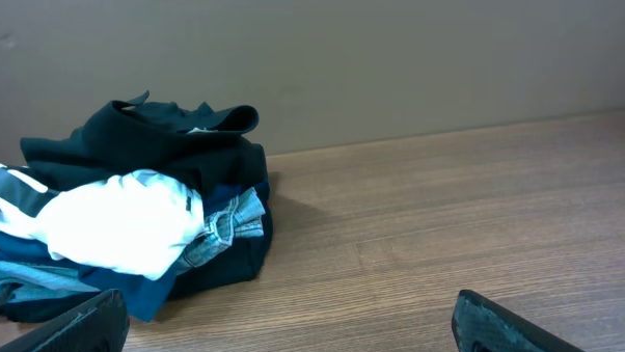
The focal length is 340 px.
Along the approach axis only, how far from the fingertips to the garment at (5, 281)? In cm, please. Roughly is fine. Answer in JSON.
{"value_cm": 17}
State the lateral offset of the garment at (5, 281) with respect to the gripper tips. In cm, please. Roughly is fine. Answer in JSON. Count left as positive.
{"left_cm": 26}
